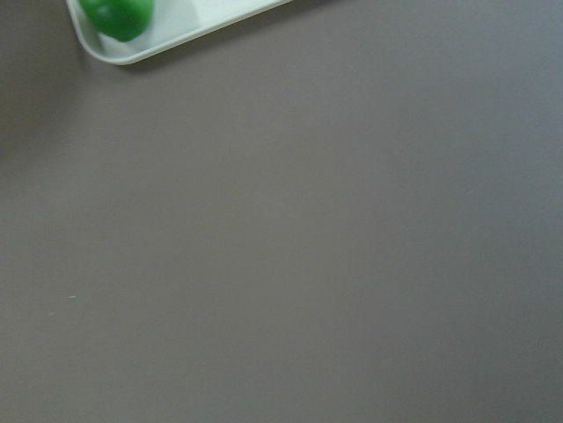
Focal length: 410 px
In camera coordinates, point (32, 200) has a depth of 13 inches.
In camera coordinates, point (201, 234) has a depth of 13 inches.
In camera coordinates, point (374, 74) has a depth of 12 inches.
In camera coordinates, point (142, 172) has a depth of 13 inches.
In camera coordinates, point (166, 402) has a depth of 12 inches.
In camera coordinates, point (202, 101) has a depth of 13 inches.
